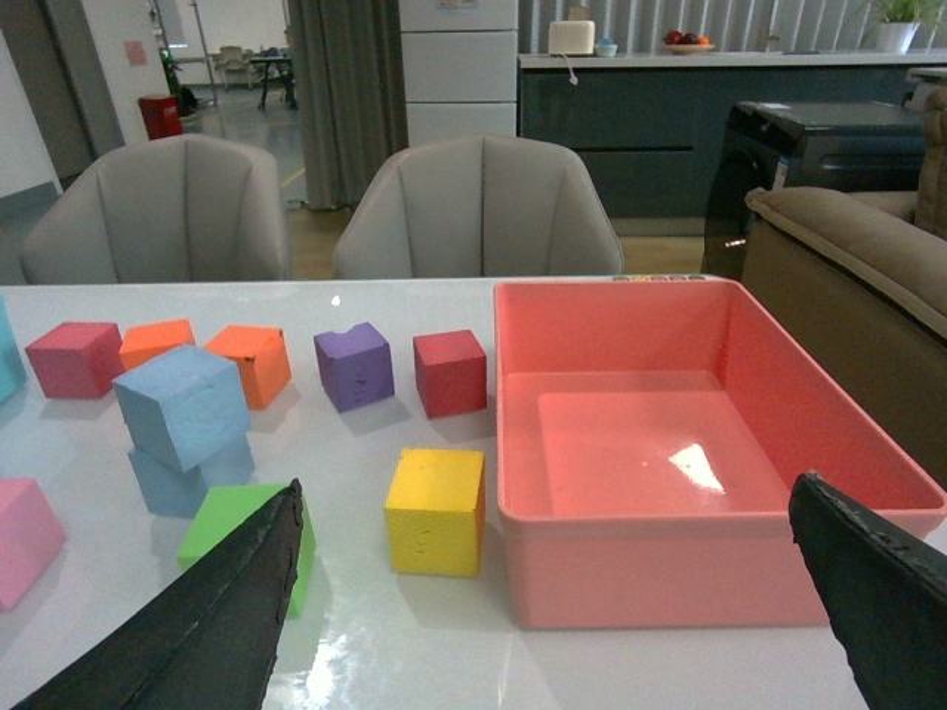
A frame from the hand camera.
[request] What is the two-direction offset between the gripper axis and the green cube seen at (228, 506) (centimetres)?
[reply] 16.7 cm left; 20.0 cm down
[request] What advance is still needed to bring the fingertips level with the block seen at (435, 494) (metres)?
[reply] ~0.217 m
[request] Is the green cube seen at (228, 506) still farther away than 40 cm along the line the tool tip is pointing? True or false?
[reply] false
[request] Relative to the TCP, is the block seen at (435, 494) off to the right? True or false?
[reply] false
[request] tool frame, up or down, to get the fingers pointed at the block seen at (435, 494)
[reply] down
